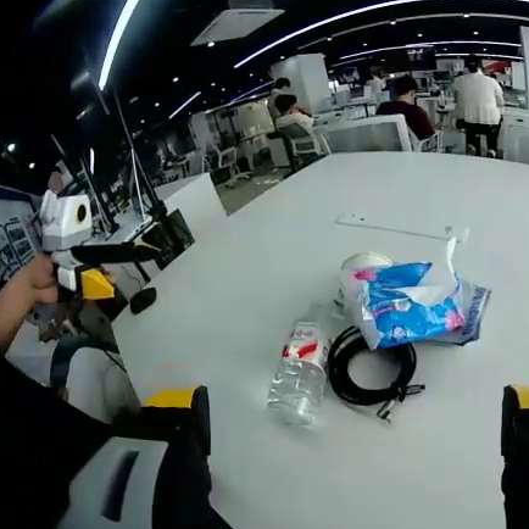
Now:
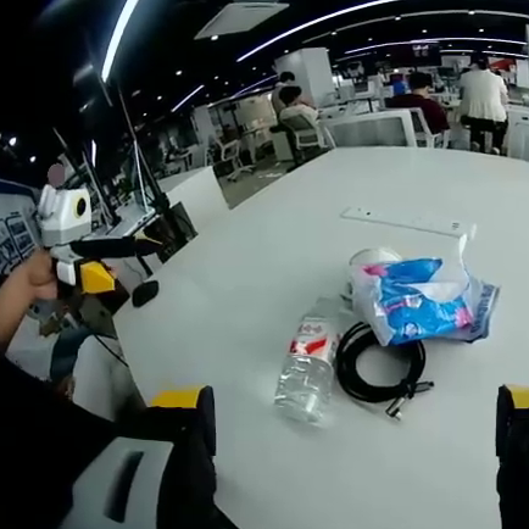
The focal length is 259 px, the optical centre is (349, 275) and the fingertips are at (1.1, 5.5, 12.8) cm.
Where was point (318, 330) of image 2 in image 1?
[309, 334]
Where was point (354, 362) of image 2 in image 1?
[346, 366]
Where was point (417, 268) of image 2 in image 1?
[407, 272]
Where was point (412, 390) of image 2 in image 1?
[403, 393]
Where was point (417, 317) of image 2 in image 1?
[406, 321]
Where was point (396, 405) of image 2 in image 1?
[387, 407]
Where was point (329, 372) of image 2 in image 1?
[321, 376]
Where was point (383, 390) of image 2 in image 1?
[374, 393]
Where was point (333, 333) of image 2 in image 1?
[324, 337]
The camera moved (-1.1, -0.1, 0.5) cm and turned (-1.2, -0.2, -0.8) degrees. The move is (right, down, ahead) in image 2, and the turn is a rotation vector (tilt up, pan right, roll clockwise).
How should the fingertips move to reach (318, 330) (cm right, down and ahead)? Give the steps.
Same point in image 1: (309, 334)
Lens distortion: small
Without the rotation = (309, 334) rotated by (1.2, 0.2, 0.8) degrees = (309, 328)
Disparity in x = 309 - 318 = -9 px, too small to triangulate
Depth by eye ≈ 30.0 cm
Right of the camera = (x - centre x) × depth / focal length = (318 - 349) × 30.0 / 259 = -3.6 cm
Down from the camera = (y - centre y) × depth / focal length = (330 - 275) × 30.0 / 259 = 6.4 cm
Offset = (right, down, depth) - fingertips = (-3.6, 6.4, 30.0) - (1.1, 5.5, 12.8) = (-4.7, 0.9, 17.2) cm
Between the fingers? no
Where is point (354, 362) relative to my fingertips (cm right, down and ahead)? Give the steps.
Same point in image 1: (346, 366)
Lens distortion: small
Without the rotation = (346, 366) rotated by (1.2, 0.2, 0.8) degrees = (346, 360)
Disparity in x = 346 - 354 = -8 px, too small to triangulate
Depth by eye ≈ 30.8 cm
Right of the camera ≈ 0.5 cm
Down from the camera ≈ 10.8 cm
Offset = (right, down, depth) - fingertips = (0.5, 10.8, 30.8) - (1.1, 5.5, 12.8) = (-0.6, 5.3, 18.0) cm
Between the fingers? no
